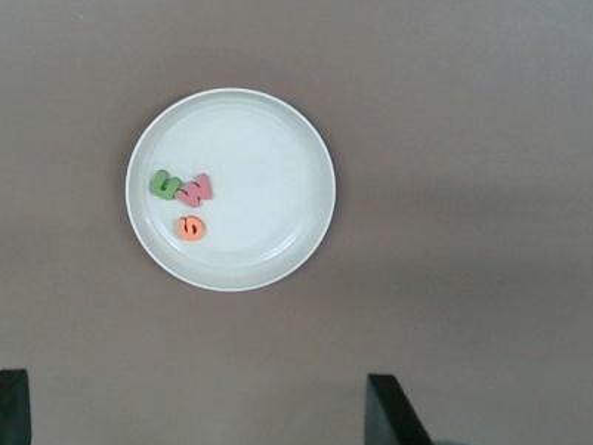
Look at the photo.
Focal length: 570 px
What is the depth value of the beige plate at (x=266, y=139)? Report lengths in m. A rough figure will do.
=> 0.55 m
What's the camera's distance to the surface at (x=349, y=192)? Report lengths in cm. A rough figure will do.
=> 57 cm
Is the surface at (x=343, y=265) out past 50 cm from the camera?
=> Yes
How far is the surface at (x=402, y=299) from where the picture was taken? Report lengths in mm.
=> 615 mm
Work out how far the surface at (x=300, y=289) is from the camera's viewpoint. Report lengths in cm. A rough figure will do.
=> 60 cm
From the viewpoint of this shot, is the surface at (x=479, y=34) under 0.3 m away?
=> No
